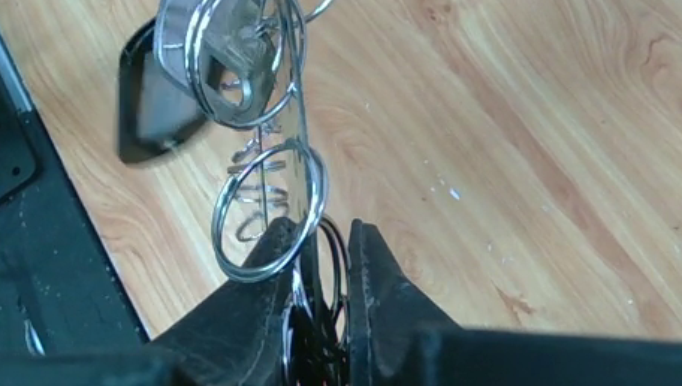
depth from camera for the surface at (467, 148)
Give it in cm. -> 40.2 centimeters
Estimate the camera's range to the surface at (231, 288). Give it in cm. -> 10.1 centimeters
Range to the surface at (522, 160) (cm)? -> 39.5 centimeters
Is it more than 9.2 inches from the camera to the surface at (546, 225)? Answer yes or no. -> yes
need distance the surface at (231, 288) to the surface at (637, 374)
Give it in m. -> 0.075 meters
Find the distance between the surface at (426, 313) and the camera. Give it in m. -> 0.091 meters
